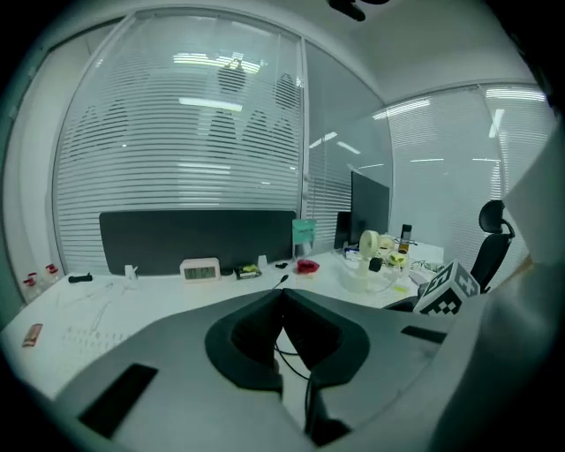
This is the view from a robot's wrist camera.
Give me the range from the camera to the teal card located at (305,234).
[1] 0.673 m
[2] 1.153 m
1
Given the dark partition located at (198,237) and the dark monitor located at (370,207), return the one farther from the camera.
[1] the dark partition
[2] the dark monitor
2
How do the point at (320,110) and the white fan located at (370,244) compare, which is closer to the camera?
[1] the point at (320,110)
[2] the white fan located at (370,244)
2
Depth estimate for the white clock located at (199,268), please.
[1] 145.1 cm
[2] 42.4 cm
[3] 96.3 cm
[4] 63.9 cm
2
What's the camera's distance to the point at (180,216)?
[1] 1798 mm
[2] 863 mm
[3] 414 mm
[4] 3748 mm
3
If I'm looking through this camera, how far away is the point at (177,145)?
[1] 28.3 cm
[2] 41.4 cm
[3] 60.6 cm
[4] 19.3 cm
2
